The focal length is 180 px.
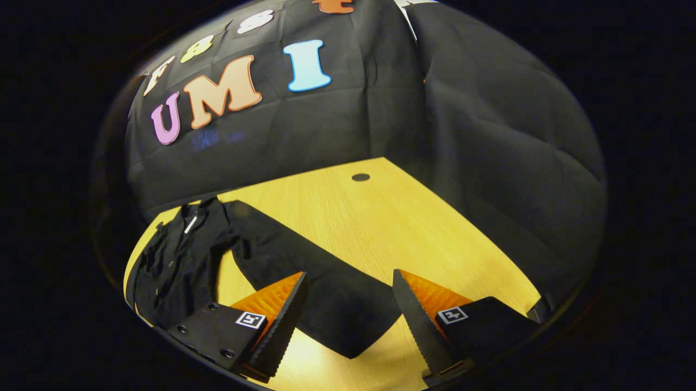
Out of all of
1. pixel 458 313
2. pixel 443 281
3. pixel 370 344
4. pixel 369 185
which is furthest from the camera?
pixel 369 185

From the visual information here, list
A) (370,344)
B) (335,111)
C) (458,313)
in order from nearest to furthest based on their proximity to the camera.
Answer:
(458,313), (370,344), (335,111)

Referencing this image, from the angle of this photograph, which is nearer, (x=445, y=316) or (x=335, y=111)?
(x=445, y=316)

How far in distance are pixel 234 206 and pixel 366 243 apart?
0.376 metres

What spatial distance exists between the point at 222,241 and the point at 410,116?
90.1cm

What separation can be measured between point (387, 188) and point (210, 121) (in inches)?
31.53

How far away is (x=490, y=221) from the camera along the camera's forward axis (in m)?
0.644

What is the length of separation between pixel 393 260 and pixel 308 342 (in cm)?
19.0

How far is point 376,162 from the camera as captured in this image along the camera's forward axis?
0.638 m

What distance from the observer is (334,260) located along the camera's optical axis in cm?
27.9

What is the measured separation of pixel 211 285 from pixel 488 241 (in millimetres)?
525

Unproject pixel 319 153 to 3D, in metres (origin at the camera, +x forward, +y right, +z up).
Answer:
(0.721, -0.108, 0.288)

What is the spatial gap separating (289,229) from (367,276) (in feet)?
0.611

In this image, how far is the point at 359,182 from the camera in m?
0.508

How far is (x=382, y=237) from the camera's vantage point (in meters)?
0.315

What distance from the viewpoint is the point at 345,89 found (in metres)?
0.577

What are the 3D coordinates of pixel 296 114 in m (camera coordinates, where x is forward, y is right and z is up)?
(0.605, -0.197, 0.453)

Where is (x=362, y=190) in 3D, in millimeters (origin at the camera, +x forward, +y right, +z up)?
(463, 47, 66)

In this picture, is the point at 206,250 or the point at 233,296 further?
the point at 206,250

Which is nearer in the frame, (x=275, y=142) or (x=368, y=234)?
(x=368, y=234)

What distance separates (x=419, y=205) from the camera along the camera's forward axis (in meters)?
0.380

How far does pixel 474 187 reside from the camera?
67.3cm

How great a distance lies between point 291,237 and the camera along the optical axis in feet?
1.073
